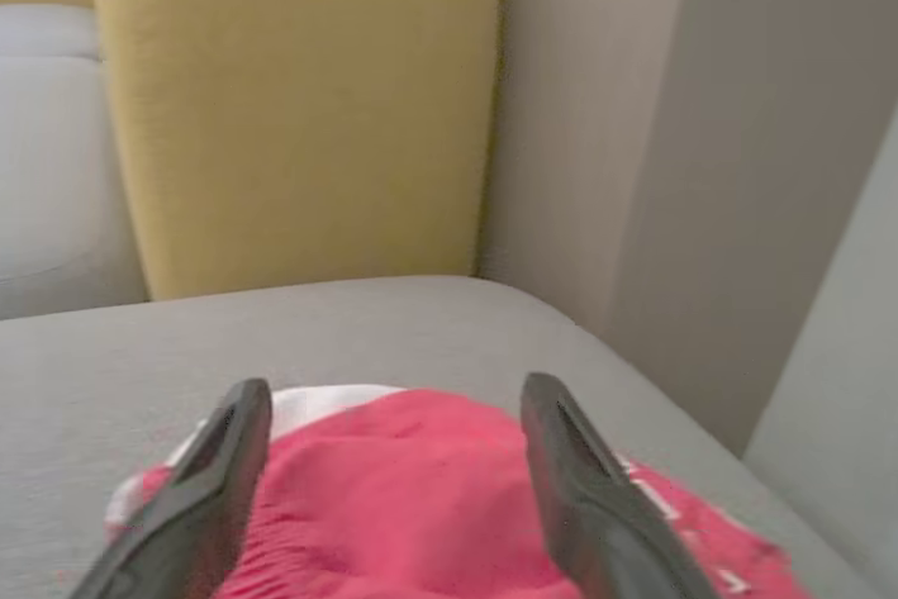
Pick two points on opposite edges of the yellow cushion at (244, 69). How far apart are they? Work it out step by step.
True size ≈ 29.5 cm
Edges: (110, 69), (494, 69)
Apparent size = 494 - 110 = 384 px
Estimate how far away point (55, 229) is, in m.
0.576
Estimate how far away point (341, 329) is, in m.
0.387
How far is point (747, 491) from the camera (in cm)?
29.4
